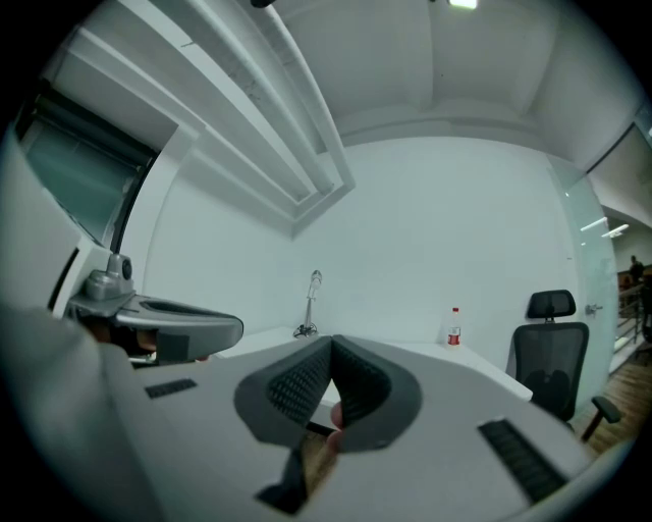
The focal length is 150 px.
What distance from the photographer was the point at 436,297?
0.79 metres

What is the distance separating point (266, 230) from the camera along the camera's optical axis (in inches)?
40.52

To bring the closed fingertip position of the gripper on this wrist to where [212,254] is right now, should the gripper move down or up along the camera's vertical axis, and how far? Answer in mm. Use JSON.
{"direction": "up", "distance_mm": 76}

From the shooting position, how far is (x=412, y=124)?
4.132 ft

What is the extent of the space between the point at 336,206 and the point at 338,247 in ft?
1.14

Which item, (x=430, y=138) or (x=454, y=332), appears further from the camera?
(x=430, y=138)

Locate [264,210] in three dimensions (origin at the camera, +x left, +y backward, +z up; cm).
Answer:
(45.7, -101.1, 34.2)

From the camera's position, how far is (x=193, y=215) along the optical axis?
579 millimetres

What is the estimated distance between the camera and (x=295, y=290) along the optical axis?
1157 millimetres

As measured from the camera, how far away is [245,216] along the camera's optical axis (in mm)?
865

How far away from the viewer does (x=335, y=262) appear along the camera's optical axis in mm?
1086

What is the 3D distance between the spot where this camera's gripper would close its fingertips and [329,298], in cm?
96.2

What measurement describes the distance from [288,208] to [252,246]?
0.52m

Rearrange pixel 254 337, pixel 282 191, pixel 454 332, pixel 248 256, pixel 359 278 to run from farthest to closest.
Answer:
pixel 282 191
pixel 359 278
pixel 248 256
pixel 254 337
pixel 454 332

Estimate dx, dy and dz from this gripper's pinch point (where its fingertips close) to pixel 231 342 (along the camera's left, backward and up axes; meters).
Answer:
(0.081, -0.008, -0.022)

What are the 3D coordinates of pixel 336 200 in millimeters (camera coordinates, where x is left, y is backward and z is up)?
(-62, -1212, 480)

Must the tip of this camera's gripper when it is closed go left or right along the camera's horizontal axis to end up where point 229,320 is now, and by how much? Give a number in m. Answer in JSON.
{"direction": "left", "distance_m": 0.082}

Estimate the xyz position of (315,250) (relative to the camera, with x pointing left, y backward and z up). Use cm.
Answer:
(10.6, -117.5, 6.7)

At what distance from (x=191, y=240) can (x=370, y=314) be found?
1061 mm

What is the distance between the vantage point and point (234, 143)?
74.1 centimetres

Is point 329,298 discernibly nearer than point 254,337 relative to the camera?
No

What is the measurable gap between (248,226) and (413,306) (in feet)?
3.68

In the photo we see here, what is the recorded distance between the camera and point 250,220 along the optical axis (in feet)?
2.95

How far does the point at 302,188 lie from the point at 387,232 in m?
0.82

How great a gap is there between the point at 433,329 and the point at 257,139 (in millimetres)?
1590

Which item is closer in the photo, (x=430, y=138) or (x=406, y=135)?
(x=430, y=138)

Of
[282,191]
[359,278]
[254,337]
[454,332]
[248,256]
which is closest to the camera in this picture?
[454,332]
